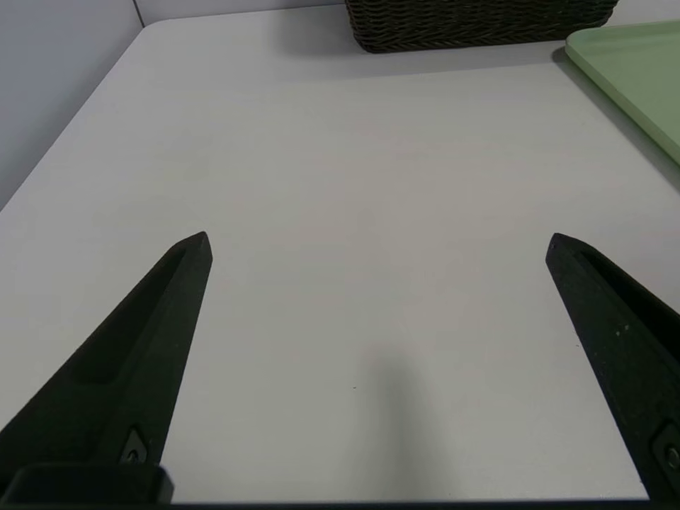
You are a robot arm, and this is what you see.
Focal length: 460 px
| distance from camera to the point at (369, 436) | 18 cm |
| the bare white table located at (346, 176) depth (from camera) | 30 cm |
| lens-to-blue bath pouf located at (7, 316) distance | Not visible |
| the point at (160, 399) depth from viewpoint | 9 cm |
